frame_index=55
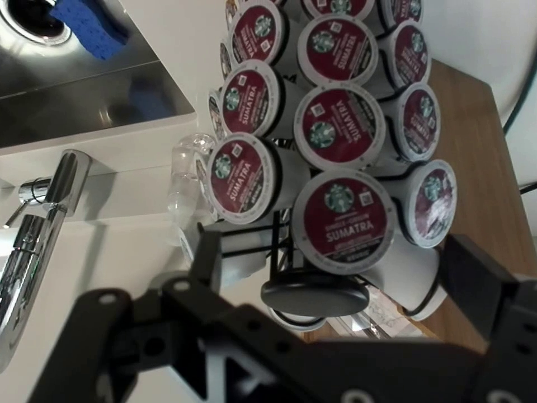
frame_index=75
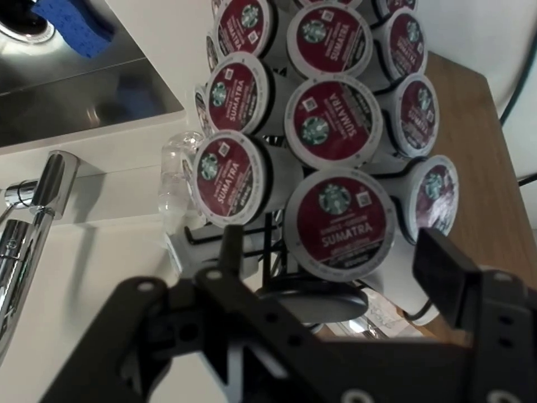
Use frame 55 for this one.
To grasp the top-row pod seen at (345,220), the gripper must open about 0.049 meters.
